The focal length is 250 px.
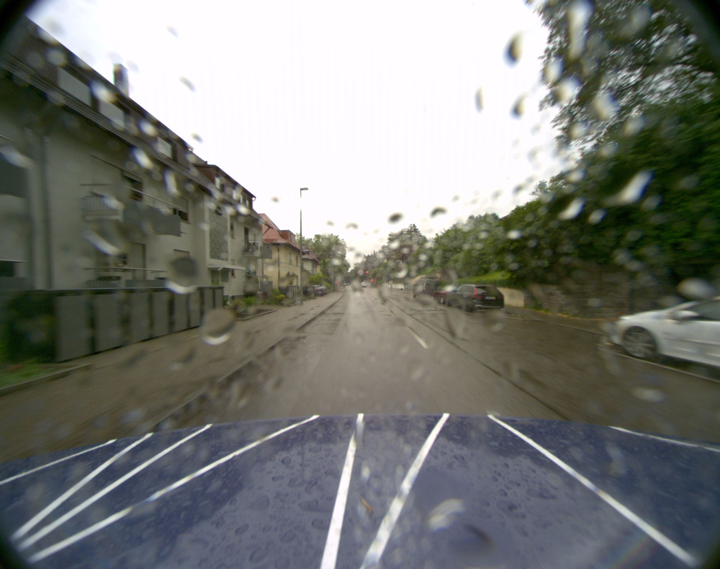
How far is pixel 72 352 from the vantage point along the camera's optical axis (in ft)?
15.9

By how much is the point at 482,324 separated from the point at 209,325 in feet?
39.5

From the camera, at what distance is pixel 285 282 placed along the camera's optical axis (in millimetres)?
29893

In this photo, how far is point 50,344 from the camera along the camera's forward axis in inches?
179

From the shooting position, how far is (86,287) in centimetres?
862

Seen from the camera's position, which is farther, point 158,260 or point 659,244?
point 158,260

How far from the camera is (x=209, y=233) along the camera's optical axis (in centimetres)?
1446

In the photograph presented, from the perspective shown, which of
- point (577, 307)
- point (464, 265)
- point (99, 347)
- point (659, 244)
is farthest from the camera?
point (464, 265)

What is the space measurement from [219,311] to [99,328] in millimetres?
4617

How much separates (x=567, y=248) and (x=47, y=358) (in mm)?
16689

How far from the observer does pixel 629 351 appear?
17.1 ft

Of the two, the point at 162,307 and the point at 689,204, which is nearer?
the point at 162,307

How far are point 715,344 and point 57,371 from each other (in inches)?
442

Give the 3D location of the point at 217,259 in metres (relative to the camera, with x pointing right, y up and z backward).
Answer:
(-8.67, 1.70, -15.18)

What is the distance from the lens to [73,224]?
829cm

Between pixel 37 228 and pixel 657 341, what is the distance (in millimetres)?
15408

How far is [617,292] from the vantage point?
10704mm

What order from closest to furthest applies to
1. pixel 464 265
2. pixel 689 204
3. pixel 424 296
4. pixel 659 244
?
pixel 689 204, pixel 659 244, pixel 424 296, pixel 464 265

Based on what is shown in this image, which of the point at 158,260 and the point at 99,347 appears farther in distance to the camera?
the point at 158,260

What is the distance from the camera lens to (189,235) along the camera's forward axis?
44.8ft

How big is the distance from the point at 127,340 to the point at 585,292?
17.6 metres

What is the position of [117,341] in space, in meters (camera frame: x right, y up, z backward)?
(-5.59, -1.23, -5.78)

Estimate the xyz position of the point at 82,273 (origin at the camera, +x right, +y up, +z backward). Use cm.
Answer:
(-939, 46, -852)
